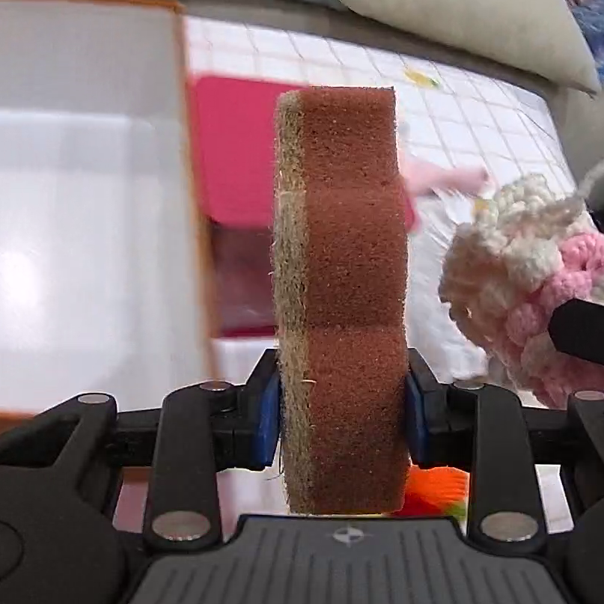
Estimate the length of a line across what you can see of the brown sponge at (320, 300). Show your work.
Physical size ≈ 3.0 cm
Edges: (274, 300), (405, 300)
Size in pixels = 405 - 274 = 131 px
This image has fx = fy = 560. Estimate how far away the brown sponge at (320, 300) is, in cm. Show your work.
Depth = focal length × physical size / size in pixels = 560 × 3.0 / 131 = 12.8 cm
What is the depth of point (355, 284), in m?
0.13
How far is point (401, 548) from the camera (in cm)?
5.7
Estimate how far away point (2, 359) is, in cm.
27.9
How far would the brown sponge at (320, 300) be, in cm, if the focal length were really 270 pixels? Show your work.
Depth = focal length × physical size / size in pixels = 270 × 3.0 / 131 = 6.2 cm
